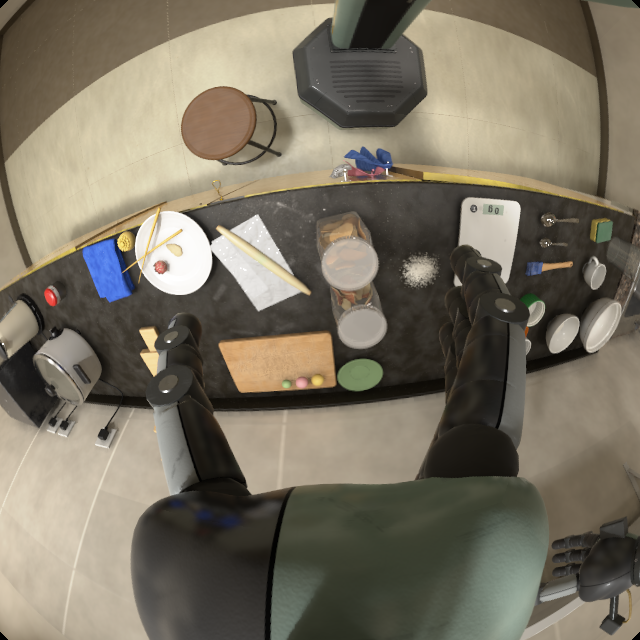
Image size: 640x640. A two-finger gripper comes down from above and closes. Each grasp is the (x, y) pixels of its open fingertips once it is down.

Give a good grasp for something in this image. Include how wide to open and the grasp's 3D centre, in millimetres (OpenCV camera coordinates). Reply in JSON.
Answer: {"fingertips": [[539, 232], [554, 205]], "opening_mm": 88, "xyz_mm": [584, -260, 483]}

